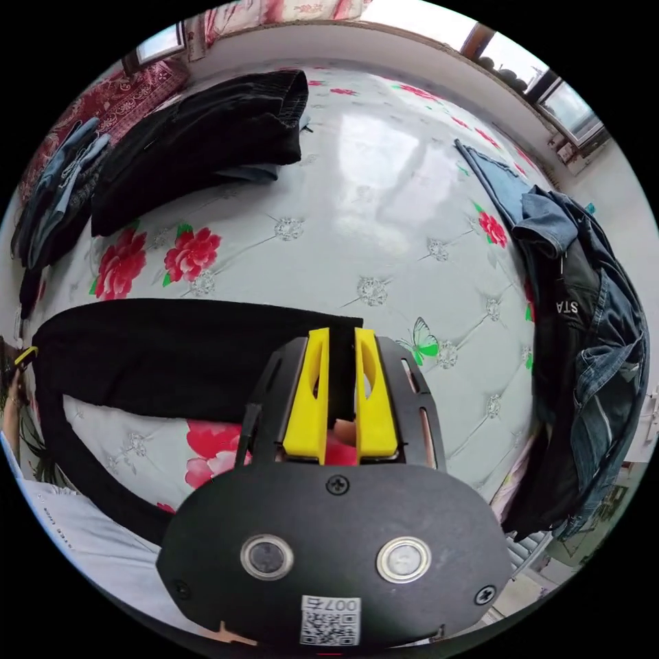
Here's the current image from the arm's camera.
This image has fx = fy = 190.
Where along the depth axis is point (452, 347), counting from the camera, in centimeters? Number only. 22.3
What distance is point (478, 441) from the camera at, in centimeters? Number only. 21.4
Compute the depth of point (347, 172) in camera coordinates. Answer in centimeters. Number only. 24.3
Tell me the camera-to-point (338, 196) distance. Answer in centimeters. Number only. 23.4
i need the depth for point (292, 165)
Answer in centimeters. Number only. 23.6
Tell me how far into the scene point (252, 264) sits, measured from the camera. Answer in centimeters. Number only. 21.2
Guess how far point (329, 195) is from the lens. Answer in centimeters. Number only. 23.3
